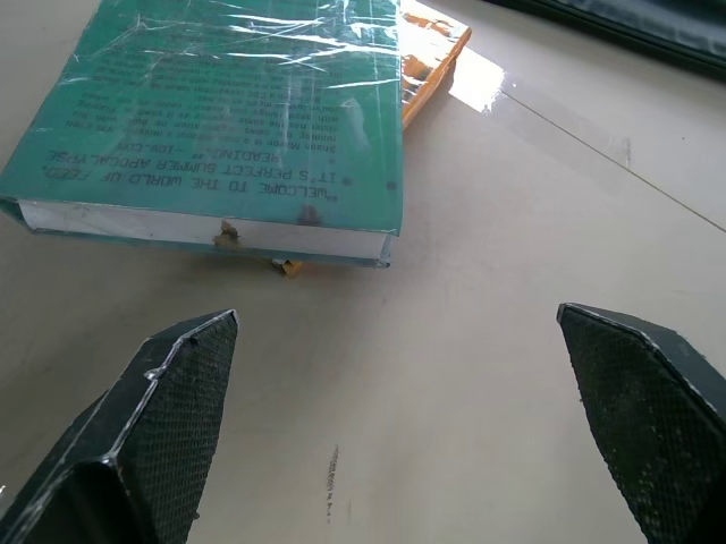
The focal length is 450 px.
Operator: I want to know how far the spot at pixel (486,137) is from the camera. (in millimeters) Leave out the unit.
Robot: 270
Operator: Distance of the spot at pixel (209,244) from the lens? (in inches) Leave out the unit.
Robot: 6.7
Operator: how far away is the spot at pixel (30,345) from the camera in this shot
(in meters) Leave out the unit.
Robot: 0.176
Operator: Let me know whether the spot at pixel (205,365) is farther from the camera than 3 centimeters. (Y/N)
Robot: Y
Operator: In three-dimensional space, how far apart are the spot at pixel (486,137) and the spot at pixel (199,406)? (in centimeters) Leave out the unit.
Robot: 24.3
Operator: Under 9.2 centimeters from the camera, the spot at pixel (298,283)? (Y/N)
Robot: N
